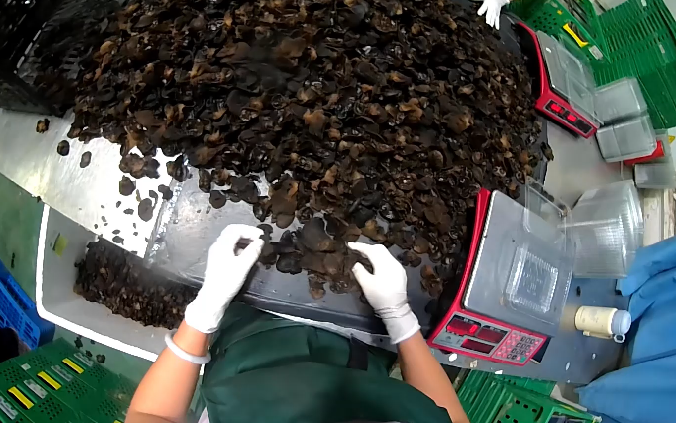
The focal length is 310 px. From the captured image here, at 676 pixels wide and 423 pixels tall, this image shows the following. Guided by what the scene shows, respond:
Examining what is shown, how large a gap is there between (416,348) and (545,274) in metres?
0.331

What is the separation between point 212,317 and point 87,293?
2.757 ft

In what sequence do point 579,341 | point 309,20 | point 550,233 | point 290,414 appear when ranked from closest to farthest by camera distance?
1. point 290,414
2. point 309,20
3. point 550,233
4. point 579,341

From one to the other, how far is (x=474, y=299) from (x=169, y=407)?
1.606ft

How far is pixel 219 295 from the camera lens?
373 millimetres

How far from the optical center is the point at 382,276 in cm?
45.0

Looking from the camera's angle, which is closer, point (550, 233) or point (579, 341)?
point (550, 233)

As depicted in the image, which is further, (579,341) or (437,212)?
(579,341)

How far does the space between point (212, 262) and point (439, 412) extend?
1.127 feet

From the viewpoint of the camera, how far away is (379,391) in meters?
0.234

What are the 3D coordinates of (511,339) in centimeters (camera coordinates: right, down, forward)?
(36.4, 26.1, 52.1)

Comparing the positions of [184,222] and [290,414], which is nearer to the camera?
[290,414]

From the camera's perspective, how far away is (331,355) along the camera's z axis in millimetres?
376

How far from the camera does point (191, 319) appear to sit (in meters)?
0.352

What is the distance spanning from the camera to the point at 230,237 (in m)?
0.412

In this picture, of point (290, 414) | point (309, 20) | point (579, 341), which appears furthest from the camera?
point (579, 341)

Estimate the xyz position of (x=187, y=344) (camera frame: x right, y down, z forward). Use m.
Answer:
(-0.203, 0.176, 0.345)

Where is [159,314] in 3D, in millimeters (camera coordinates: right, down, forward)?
(-577, 325, 820)

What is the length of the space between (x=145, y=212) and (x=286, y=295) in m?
0.291

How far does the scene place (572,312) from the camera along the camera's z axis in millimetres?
683

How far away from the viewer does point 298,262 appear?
499mm

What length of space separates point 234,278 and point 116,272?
734 mm

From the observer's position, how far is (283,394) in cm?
22.1
